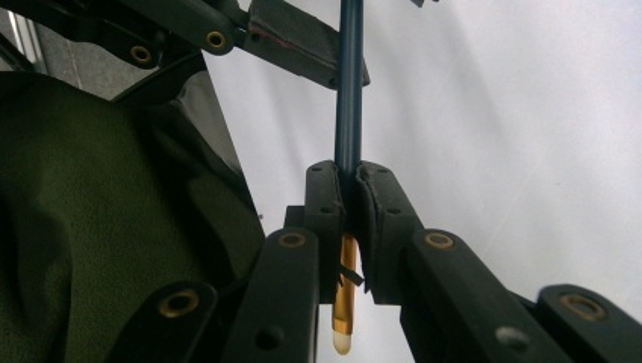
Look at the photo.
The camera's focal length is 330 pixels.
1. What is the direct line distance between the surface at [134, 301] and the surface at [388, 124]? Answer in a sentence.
The distance of the surface at [134, 301] from the surface at [388, 124] is about 20.5 cm.
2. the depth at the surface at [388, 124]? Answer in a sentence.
The camera sees the surface at [388, 124] at a depth of 17.4 cm.
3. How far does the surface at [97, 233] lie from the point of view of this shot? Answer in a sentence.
The surface at [97, 233] is at a depth of 22.7 cm.
